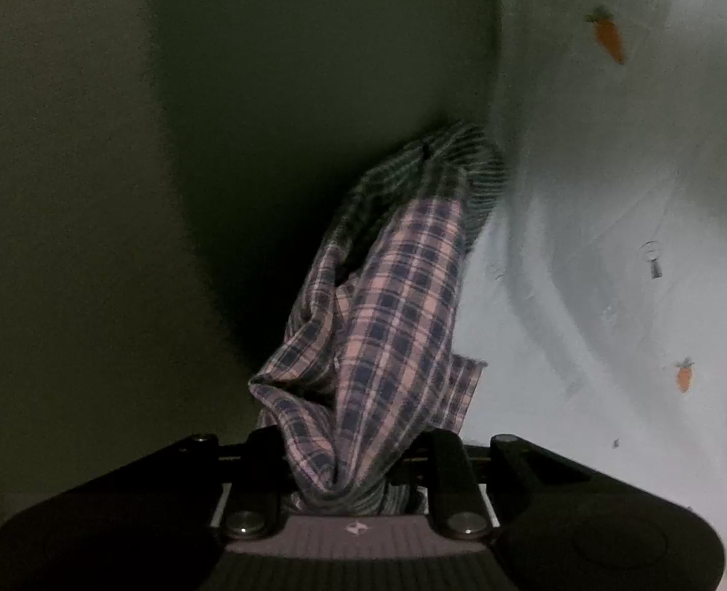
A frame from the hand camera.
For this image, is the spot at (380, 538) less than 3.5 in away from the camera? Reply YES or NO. YES
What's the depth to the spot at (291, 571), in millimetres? Around 46 mm.
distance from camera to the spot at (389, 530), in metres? Close to 0.057 m.
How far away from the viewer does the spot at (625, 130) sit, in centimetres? About 33.6 cm.
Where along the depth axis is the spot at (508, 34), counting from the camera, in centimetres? Somewhere near 38.2 cm.
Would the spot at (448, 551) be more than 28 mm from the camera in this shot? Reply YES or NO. YES
